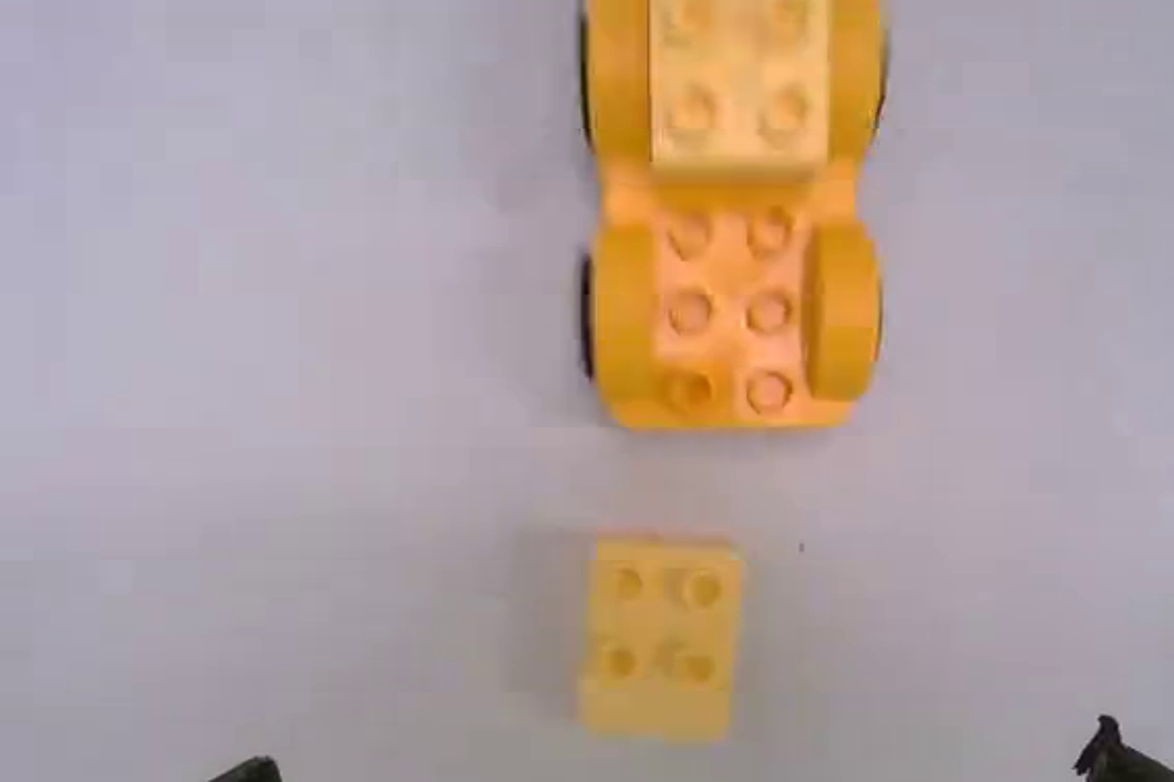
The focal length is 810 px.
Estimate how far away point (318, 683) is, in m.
0.196
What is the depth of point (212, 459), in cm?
19.1
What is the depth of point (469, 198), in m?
0.187
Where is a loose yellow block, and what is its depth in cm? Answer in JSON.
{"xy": [660, 646], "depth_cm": 17.9}
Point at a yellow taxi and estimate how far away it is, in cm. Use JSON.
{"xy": [731, 330], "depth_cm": 16.8}
